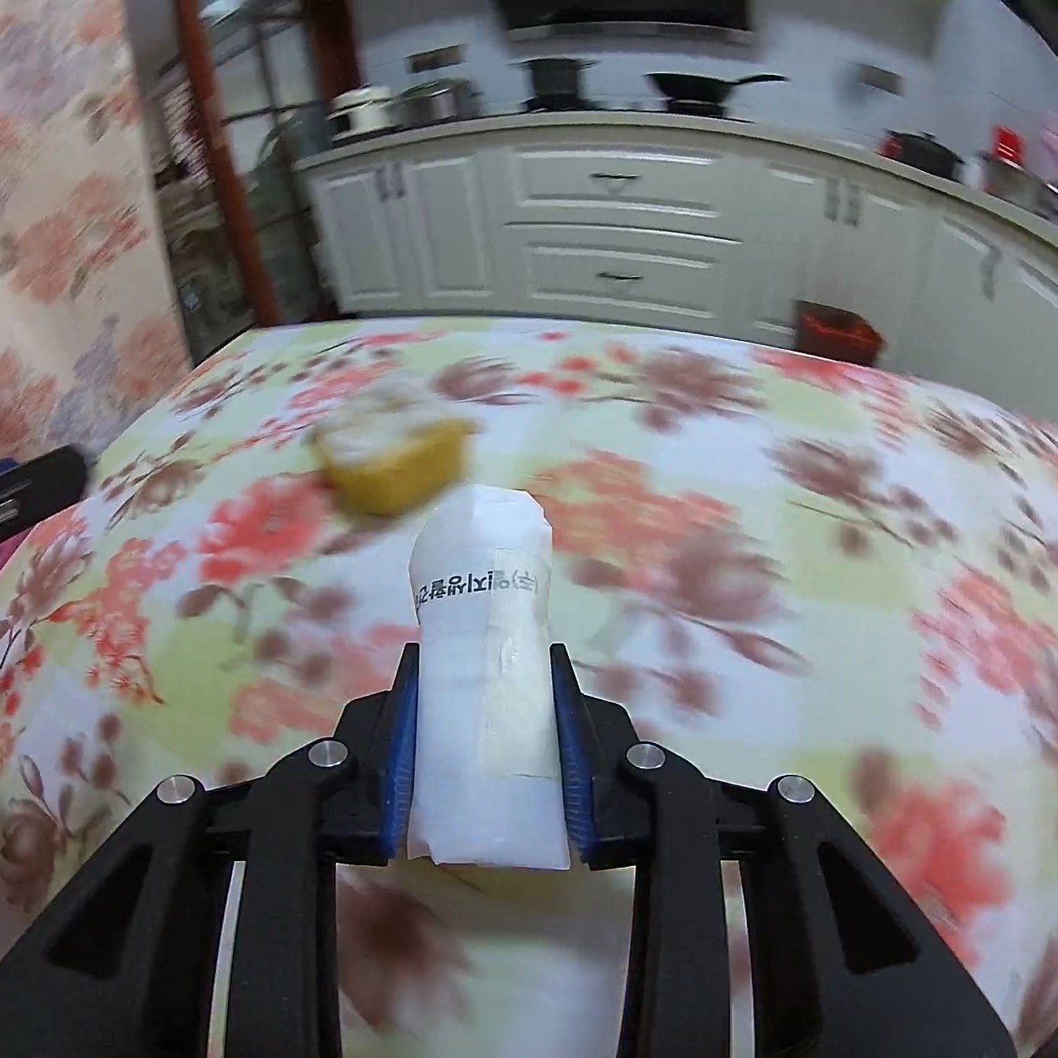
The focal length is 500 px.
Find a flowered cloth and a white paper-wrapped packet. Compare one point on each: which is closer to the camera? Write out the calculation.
Flowered cloth: pixel (861, 582), depth ≈ 14.5 cm
White paper-wrapped packet: pixel (485, 802), depth ≈ 8.0 cm
Comparison: 8.0 < 14.5
Closer: white paper-wrapped packet
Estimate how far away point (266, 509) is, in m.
0.220
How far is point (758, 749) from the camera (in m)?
0.116
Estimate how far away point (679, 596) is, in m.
0.157
